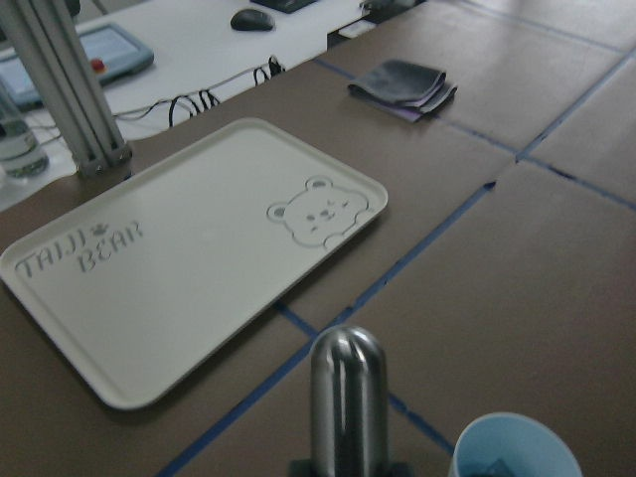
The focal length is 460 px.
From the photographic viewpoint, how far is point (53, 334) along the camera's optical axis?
1.465 feet

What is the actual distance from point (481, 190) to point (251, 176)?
0.964 ft

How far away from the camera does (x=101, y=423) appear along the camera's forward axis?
388 millimetres

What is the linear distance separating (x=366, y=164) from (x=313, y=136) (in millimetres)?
95

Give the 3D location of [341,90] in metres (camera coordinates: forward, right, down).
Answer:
(0.747, 0.037, -0.243)

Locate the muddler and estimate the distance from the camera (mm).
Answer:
(349, 393), 135 mm

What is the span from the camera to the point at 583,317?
451 mm

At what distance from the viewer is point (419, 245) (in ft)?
1.696

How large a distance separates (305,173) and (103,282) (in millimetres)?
277

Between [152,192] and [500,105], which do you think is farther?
[500,105]

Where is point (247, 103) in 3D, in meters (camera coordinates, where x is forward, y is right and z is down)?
(0.723, -0.110, -0.215)

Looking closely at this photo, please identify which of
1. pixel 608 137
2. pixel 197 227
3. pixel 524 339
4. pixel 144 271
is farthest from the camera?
pixel 608 137

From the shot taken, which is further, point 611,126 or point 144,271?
point 611,126

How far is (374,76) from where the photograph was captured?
2.418 ft

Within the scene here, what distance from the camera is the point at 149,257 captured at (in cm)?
51.0

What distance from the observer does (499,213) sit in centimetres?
55.4

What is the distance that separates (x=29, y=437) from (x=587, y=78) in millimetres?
900

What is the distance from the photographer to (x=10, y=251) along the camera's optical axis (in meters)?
0.517
